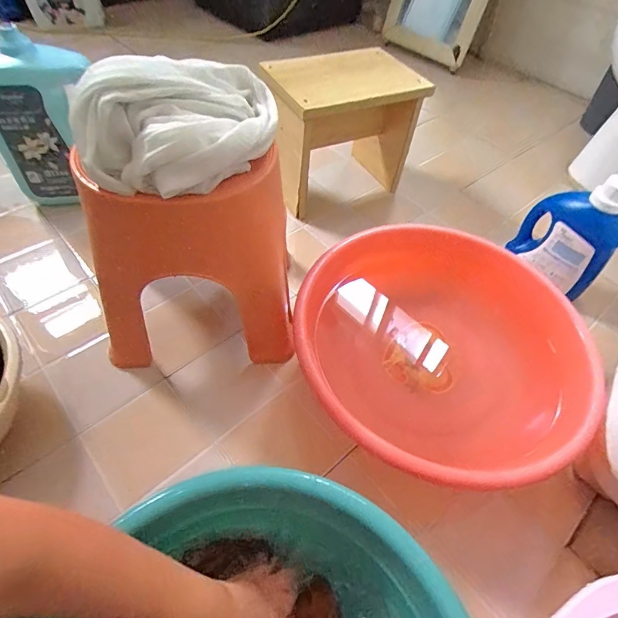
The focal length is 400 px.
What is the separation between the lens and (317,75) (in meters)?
0.900

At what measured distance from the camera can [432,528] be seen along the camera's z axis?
59.0 centimetres

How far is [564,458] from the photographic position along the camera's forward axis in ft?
1.637

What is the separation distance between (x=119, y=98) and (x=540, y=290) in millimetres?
649

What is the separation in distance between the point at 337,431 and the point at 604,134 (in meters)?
1.181

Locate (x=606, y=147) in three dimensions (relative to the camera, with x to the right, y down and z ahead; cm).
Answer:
(85.9, -46.7, 115.4)

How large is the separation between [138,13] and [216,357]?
1.301 meters

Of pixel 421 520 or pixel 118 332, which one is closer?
pixel 421 520

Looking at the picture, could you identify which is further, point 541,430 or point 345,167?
point 345,167

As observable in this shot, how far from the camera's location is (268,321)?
69.9cm

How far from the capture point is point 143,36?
5.001 ft

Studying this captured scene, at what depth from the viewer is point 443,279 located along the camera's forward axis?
2.376ft

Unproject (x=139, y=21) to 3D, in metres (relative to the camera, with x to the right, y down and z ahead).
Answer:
(-0.593, -1.007, 1.399)

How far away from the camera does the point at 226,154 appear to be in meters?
0.461

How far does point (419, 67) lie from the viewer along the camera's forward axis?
1.769 m

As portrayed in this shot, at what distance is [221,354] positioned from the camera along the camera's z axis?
0.723 metres

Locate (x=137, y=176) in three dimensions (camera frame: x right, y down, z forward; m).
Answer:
(-0.195, -0.151, 0.454)

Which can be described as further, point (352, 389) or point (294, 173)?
point (294, 173)

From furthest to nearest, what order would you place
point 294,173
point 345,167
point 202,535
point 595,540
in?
point 345,167
point 294,173
point 595,540
point 202,535

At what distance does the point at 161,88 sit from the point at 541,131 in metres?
1.412

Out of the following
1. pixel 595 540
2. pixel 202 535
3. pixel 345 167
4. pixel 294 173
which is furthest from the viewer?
pixel 345 167

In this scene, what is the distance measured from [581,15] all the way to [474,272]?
164.4cm

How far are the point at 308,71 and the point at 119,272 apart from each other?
2.052 ft
